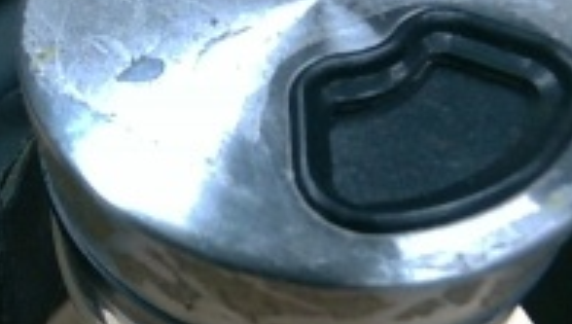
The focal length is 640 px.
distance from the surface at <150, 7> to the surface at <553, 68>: 2 in
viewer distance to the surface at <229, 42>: 3 in
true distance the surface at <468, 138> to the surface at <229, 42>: 1 in
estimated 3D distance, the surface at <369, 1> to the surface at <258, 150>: 1 in
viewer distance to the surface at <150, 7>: 3 in
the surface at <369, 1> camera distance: 3 in
